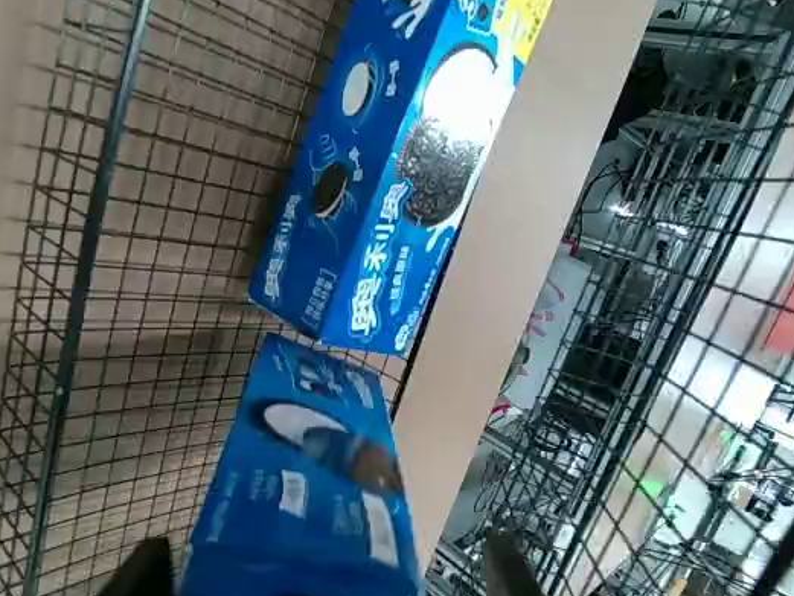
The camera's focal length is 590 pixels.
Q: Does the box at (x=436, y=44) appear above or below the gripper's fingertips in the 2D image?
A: above
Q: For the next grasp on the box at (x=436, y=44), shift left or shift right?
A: right
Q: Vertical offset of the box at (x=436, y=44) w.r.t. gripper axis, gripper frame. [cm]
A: up 15.5
